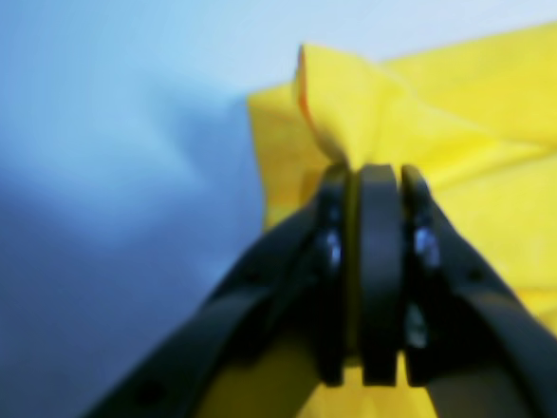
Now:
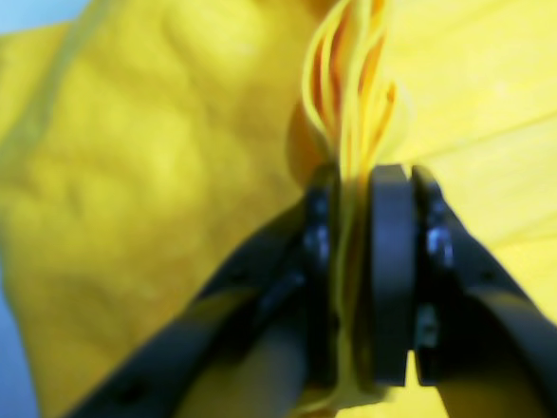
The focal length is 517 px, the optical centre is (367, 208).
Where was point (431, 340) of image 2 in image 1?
on the gripper
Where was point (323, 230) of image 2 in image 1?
on the gripper
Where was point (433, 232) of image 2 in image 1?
on the gripper
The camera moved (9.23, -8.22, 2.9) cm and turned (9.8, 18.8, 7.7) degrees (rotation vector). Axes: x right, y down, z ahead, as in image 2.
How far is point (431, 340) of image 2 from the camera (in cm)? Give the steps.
Same point in image 1: it moves with the camera, so can't triangulate
Depth: about 9.5 cm
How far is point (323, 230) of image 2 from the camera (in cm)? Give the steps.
Same point in image 1: it moves with the camera, so can't triangulate
Depth: about 9.4 cm
